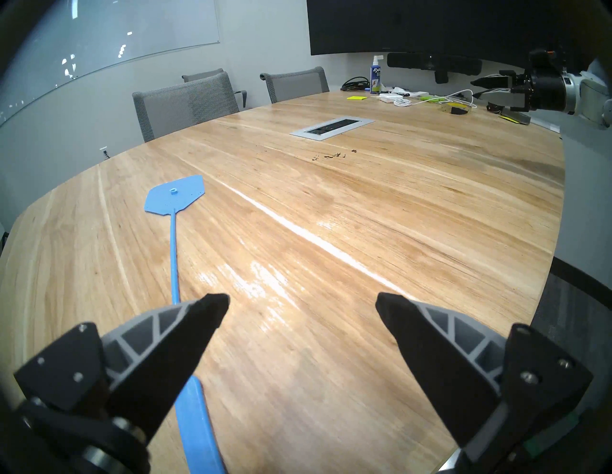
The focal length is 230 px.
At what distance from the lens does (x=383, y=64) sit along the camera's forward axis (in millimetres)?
1208

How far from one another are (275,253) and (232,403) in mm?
152

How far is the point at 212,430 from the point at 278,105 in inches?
45.29

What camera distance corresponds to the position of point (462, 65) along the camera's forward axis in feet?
2.766

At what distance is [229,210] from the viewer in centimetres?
34.1

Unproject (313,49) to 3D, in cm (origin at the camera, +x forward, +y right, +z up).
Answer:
(137.0, 5.6, 120.8)

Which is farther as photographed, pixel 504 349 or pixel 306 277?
pixel 306 277

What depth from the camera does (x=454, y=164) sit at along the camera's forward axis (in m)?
0.411

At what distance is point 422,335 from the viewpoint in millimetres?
78

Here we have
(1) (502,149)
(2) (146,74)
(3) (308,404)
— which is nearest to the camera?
(3) (308,404)

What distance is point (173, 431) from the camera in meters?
0.131

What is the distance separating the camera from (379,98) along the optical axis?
0.983 m

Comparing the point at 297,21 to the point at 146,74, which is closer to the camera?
the point at 297,21

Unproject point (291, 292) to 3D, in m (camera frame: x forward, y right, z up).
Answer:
(0.219, -0.012, -0.054)

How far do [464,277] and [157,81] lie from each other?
9.352 ft

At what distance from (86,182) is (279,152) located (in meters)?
0.538

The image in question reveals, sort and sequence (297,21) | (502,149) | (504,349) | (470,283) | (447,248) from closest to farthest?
(504,349)
(470,283)
(447,248)
(502,149)
(297,21)

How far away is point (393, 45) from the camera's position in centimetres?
101.8

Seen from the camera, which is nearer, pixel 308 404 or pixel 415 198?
pixel 308 404

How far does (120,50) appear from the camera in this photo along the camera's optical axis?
1.597 m

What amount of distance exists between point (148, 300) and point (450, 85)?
56.29 inches

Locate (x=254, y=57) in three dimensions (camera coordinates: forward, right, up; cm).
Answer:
(202.1, -47.7, 170.0)

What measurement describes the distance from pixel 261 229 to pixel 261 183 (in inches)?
5.28
